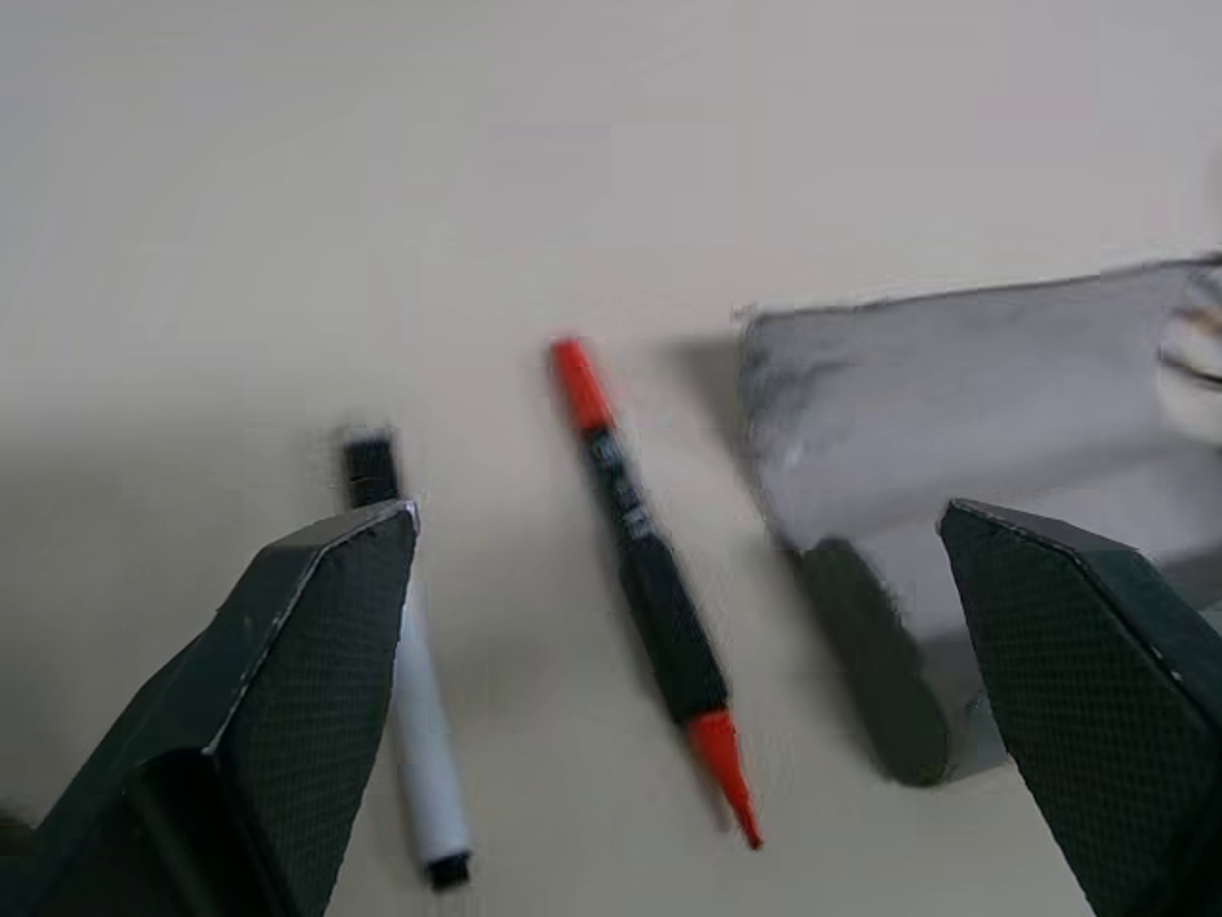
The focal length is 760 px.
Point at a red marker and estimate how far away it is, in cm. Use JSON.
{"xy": [684, 669], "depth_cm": 17.2}
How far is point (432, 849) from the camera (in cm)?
14.8
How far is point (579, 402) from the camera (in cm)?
21.4
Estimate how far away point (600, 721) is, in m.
0.168
